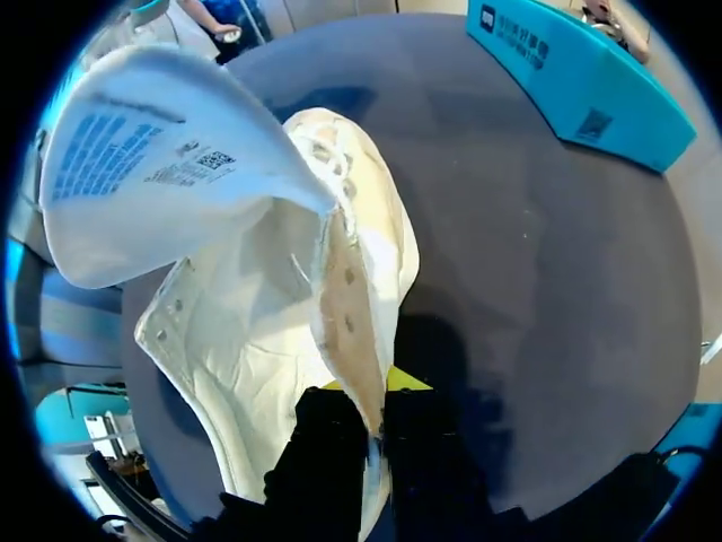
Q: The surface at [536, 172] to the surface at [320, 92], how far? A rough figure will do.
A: About 27 cm
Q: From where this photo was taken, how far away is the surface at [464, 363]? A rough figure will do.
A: About 15 cm
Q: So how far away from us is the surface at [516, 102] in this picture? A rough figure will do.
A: About 19 cm
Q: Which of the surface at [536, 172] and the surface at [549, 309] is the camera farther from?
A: The surface at [536, 172]
